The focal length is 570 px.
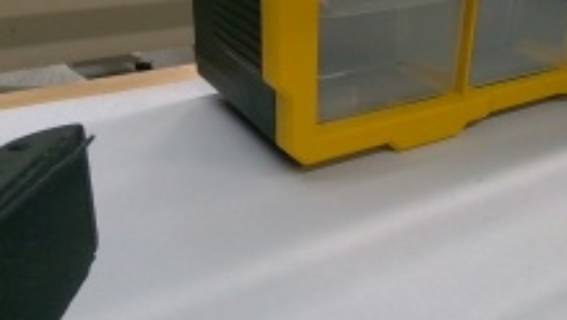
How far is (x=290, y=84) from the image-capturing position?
29.1 centimetres

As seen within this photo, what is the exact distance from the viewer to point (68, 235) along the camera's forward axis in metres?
0.086

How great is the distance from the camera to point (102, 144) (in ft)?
1.196

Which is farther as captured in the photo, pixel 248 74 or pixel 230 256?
pixel 248 74

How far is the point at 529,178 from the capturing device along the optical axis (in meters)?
0.322

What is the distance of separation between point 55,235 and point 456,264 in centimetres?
20.8

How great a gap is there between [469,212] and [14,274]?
0.838 ft

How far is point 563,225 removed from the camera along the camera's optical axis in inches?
11.05

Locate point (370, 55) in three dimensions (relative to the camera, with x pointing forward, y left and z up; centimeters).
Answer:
(33.0, -5.2, 6.2)

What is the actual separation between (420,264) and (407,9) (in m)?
0.154

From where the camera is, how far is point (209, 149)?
1.168 ft

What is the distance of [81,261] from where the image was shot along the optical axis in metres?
0.090

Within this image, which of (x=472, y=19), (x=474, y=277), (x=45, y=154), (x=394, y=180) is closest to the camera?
(x=45, y=154)

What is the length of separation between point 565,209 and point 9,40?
1.293 meters

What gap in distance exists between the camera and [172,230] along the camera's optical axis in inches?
11.11

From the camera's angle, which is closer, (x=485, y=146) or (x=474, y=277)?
(x=474, y=277)

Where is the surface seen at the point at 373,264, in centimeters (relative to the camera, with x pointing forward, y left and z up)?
(25.7, -4.0, -4.6)

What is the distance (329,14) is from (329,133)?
6.8 centimetres

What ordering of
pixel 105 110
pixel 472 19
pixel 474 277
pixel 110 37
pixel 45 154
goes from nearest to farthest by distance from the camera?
pixel 45 154 → pixel 474 277 → pixel 472 19 → pixel 105 110 → pixel 110 37

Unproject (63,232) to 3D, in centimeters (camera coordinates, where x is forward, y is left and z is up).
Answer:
(8.5, 3.2, -1.0)

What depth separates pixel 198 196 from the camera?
1.014ft

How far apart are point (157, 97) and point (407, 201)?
0.729ft

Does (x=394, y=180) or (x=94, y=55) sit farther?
(x=94, y=55)
